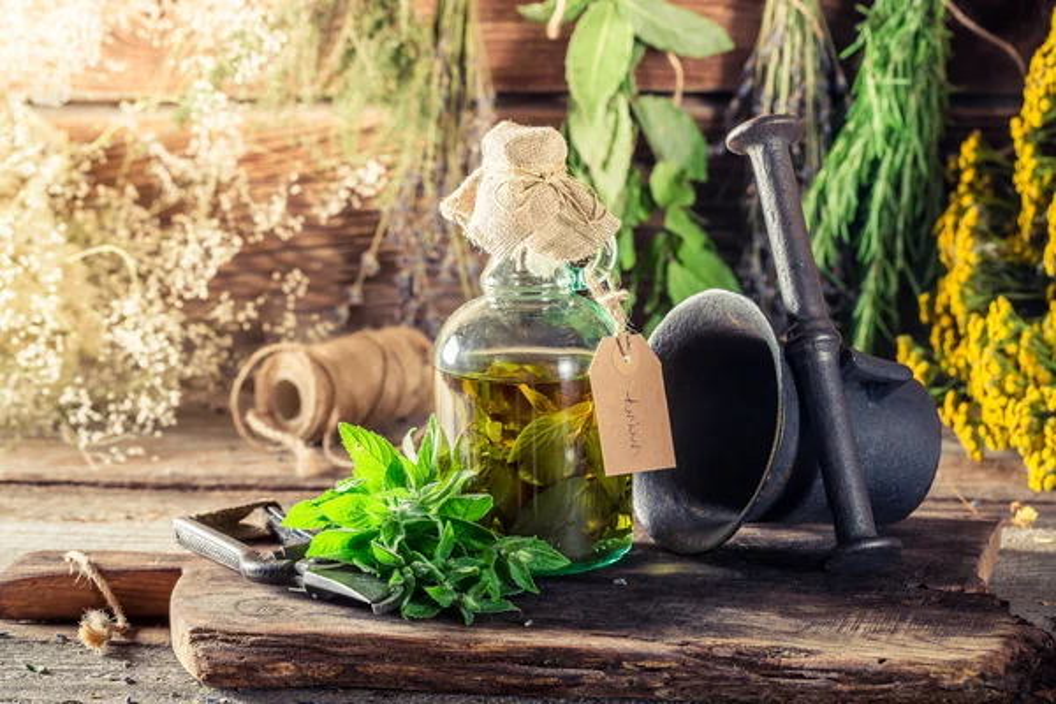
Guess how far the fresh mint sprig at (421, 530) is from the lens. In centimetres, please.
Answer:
92.3 cm.
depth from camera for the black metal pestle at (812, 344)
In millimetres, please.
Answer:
973 mm.
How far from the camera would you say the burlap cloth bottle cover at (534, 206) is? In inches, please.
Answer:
37.2 in.
